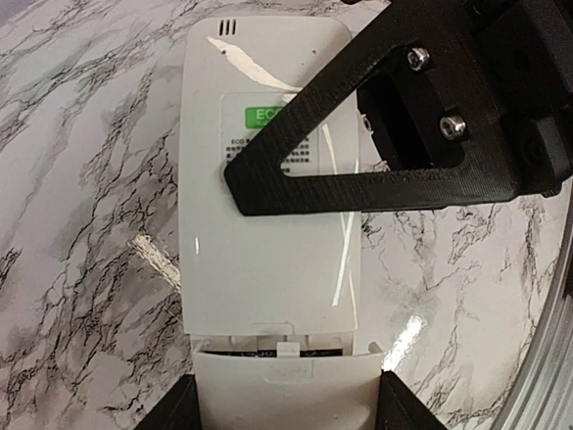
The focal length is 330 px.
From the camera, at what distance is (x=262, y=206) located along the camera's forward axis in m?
0.09

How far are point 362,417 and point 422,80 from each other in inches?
3.80

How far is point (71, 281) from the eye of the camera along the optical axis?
19.7 cm

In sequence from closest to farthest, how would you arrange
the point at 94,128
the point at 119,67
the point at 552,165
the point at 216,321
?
the point at 552,165
the point at 216,321
the point at 94,128
the point at 119,67

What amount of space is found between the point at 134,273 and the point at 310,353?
158 mm

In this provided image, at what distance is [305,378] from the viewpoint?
8.1 cm

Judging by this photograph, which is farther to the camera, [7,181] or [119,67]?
[119,67]

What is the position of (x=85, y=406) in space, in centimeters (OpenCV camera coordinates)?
(-13.6, 13.0, 16.9)

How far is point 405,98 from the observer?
91 millimetres

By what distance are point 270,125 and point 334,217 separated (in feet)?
0.10

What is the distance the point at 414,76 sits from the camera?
0.273ft

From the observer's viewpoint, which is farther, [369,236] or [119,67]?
[119,67]

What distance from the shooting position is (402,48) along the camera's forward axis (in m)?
0.08

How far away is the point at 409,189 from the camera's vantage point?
83 mm

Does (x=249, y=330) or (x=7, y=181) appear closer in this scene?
(x=249, y=330)

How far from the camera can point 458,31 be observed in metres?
0.07

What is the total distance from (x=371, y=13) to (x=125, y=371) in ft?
1.45

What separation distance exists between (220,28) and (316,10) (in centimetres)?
30.1

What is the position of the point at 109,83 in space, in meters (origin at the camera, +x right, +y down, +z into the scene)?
(-0.163, -0.121, 0.259)

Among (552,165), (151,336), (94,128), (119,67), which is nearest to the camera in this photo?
(552,165)

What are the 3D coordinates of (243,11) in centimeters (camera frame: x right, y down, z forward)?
(-4.7, -22.4, 31.4)

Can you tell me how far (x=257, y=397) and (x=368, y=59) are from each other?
0.10m

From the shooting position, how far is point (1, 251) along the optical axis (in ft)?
0.64
